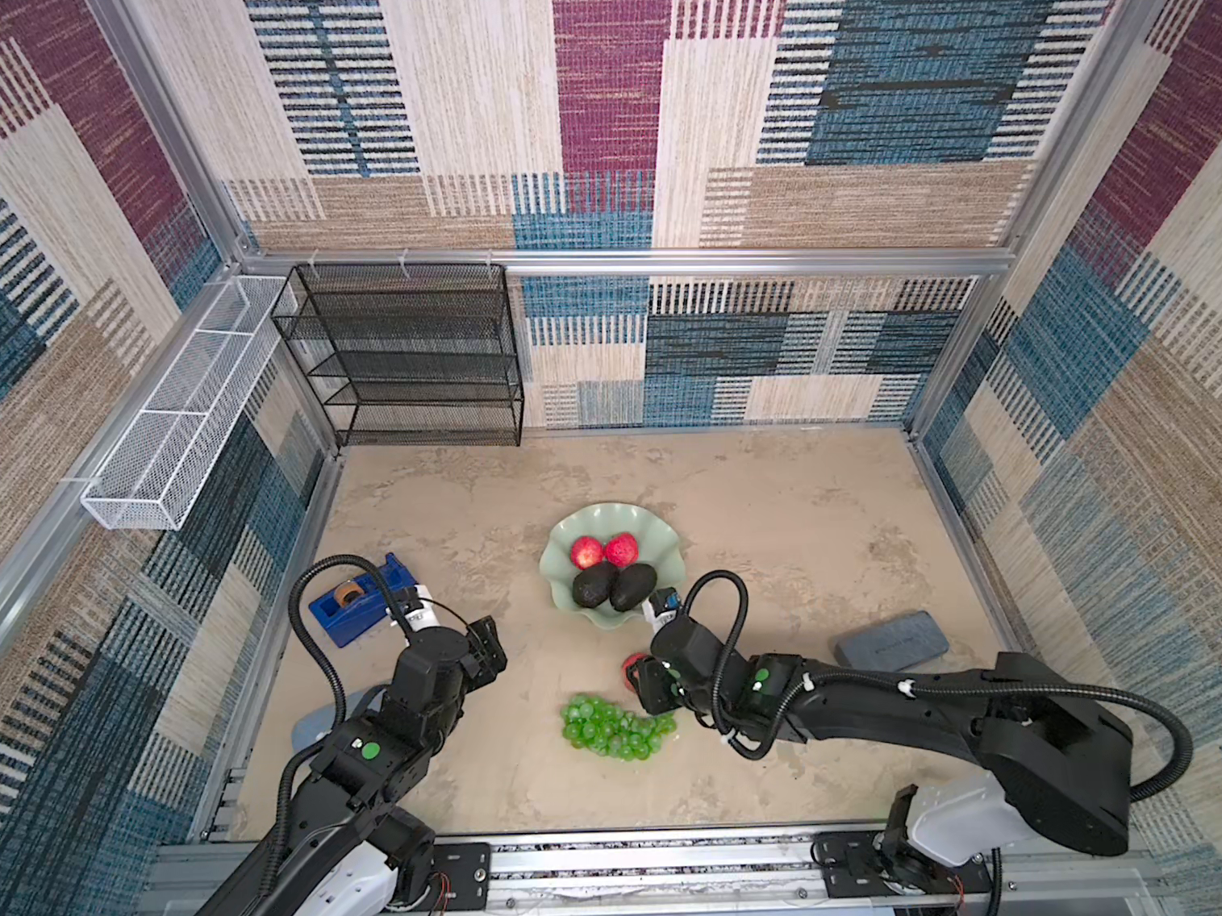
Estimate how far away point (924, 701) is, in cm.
49.9
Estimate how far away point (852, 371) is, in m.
1.178
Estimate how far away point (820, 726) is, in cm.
57.8
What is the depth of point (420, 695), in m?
0.574
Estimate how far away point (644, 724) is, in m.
0.835
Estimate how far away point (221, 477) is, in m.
0.920
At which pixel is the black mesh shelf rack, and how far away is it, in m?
(399, 353), 1.132 m
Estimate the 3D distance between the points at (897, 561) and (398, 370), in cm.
95.6
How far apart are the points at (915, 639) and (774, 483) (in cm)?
36.7
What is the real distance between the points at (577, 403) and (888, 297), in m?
0.590
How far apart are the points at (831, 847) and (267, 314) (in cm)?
103.8
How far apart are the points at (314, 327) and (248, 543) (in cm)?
37.0
